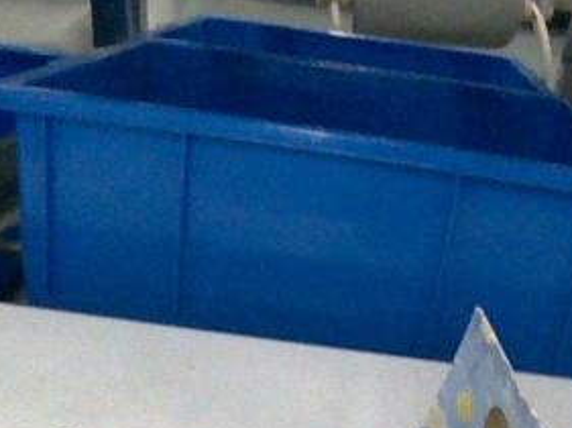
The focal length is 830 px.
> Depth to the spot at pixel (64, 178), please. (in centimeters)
60.0 centimeters from the camera.
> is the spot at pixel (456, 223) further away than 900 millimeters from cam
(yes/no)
no
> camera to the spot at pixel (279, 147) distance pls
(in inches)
Its depth is about 22.3 inches.
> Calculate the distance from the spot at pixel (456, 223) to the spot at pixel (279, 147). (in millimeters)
I'd say 133 millimeters.
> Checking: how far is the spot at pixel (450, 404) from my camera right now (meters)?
0.333 meters.
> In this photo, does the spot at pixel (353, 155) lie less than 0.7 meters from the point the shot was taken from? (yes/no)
yes
